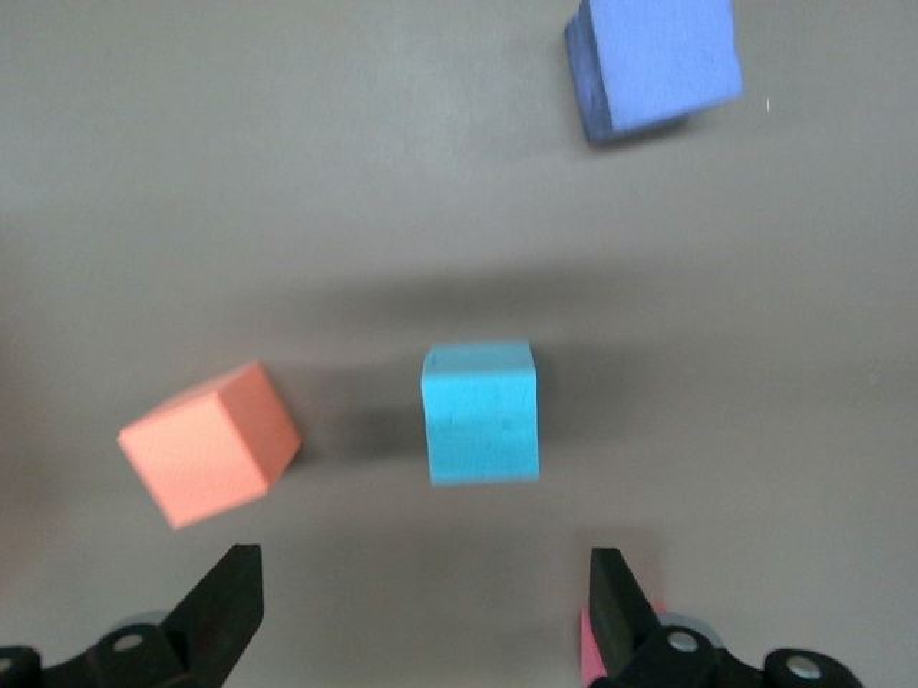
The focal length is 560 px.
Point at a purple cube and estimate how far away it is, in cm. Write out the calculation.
Location: (656, 62)
Endpoints: (572, 75), (736, 53)
Size in pixels = √((736 - 572)² + (75 - 53)²) = 165 px
True size ≈ 7.7 cm
Distance from the camera = focal length · true size / size in pixels = 560 · 7.7 / 165 = 26.1 cm
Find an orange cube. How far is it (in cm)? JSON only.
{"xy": [213, 442], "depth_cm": 29.1}
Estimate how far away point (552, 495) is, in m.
0.366
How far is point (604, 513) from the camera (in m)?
0.369
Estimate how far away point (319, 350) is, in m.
0.340
